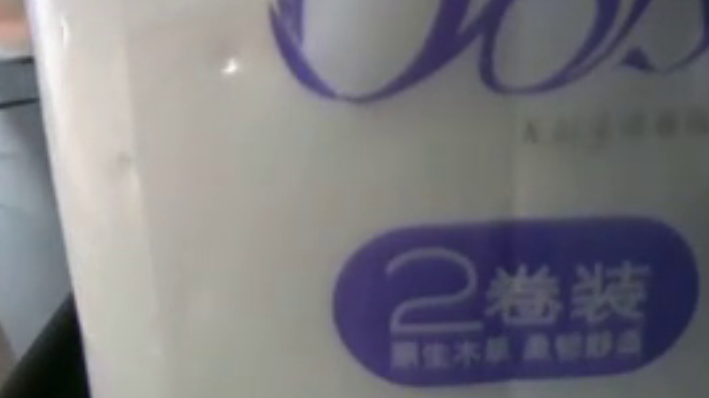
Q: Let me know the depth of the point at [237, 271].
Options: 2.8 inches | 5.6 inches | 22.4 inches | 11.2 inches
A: 2.8 inches
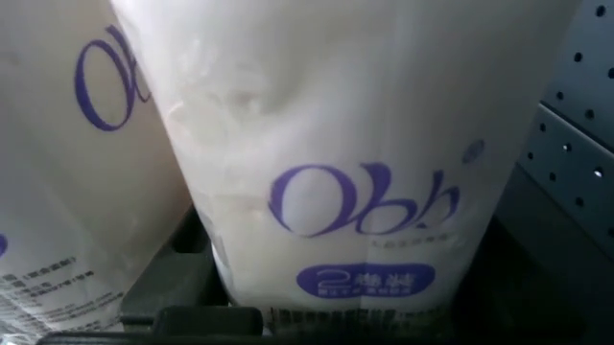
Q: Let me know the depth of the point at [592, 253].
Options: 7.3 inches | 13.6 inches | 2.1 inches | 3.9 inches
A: 7.3 inches
